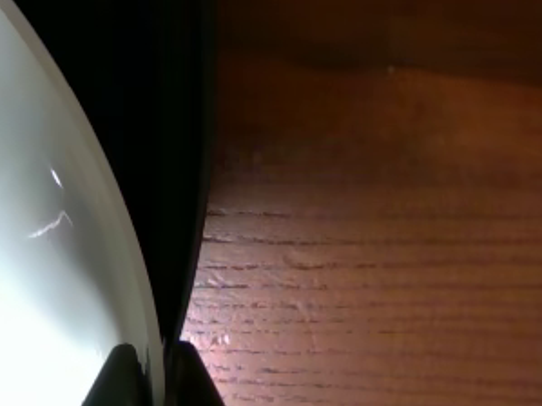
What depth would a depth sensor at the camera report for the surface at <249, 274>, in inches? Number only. 4.8
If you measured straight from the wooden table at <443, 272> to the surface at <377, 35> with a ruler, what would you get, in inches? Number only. 2.0
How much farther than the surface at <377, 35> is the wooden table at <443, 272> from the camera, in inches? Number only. 0.8
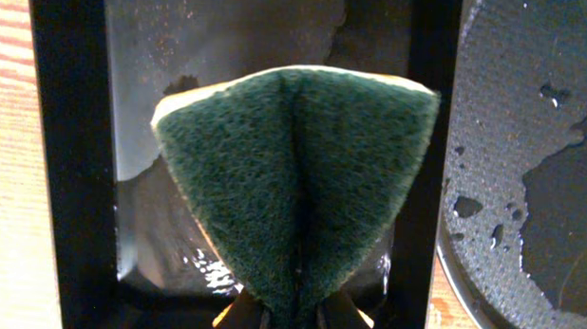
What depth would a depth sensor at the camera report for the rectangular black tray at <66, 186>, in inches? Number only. 6.0
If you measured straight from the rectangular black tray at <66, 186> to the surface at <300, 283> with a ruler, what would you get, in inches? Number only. 5.6
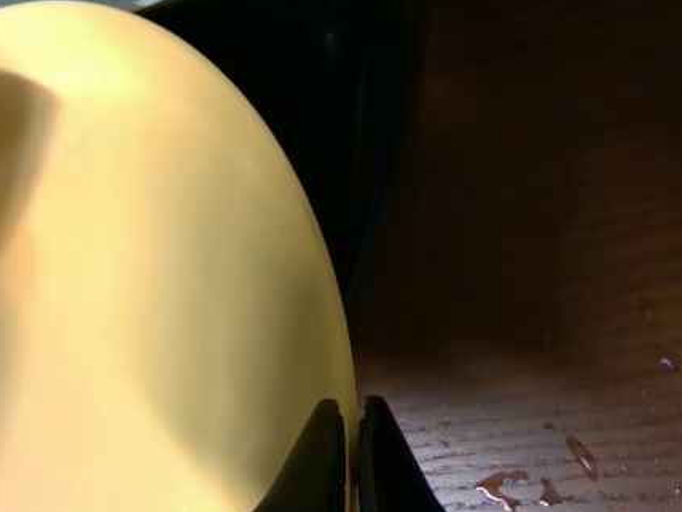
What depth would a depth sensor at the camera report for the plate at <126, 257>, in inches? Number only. 4.7
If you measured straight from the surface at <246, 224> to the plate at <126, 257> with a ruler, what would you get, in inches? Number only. 1.3
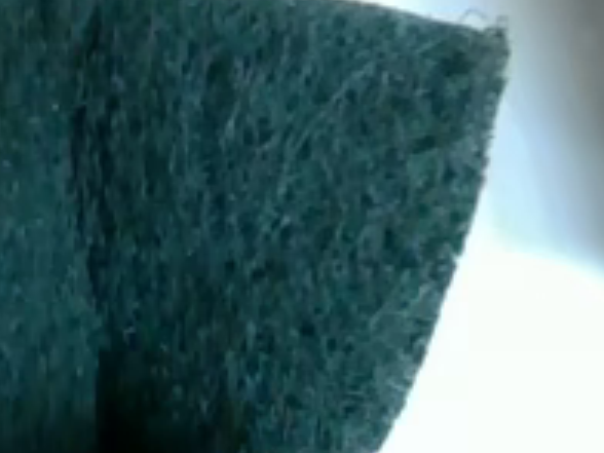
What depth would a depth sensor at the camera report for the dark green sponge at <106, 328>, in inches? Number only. 2.7
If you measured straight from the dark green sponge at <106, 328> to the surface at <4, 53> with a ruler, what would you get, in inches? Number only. 0.8
